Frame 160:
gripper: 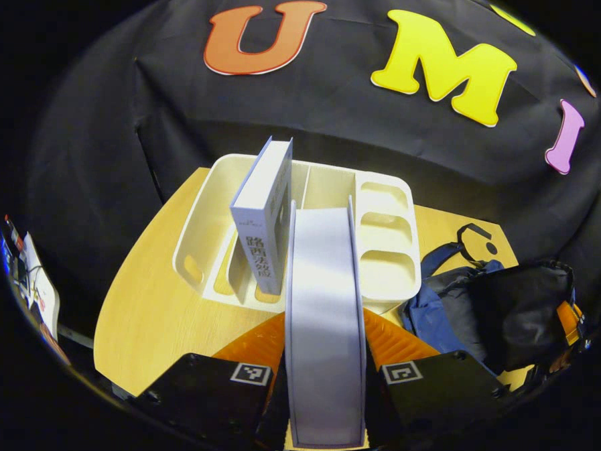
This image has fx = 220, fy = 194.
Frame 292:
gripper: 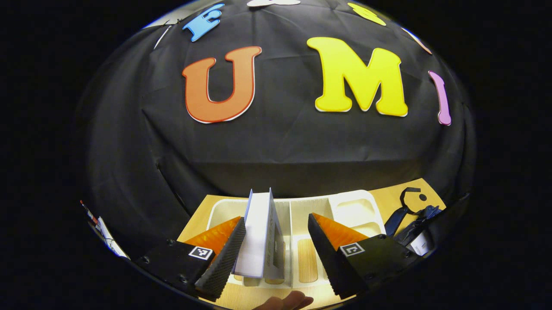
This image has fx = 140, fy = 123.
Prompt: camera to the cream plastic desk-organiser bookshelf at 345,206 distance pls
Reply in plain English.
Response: The cream plastic desk-organiser bookshelf at 345,206 sits about 23.8 centimeters away.

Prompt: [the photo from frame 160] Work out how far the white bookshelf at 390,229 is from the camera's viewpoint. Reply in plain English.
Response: Roughly 31.5 centimeters.

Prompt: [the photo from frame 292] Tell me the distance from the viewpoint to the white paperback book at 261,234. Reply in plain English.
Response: Around 13.1 centimeters.

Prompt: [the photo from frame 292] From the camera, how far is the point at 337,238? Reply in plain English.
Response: I'd estimate 8.1 centimeters.

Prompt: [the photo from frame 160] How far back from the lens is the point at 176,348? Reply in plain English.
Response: Roughly 25.6 centimeters from the viewpoint.

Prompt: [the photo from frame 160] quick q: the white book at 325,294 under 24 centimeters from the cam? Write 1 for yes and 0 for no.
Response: 1

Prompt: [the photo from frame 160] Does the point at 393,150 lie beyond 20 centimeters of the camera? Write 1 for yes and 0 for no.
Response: 1

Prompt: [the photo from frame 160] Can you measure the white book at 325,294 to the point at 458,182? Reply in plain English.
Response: About 58.8 centimeters, straight-line.

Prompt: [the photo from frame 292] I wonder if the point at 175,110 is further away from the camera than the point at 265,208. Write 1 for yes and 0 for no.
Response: 1

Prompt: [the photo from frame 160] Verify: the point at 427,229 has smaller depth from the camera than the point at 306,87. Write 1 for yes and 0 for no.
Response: 0

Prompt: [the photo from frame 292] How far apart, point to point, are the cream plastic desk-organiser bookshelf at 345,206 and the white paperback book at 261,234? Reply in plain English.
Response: It's about 19.2 centimeters.

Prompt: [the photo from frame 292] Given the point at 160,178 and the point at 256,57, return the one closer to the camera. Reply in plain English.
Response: That would be the point at 256,57.

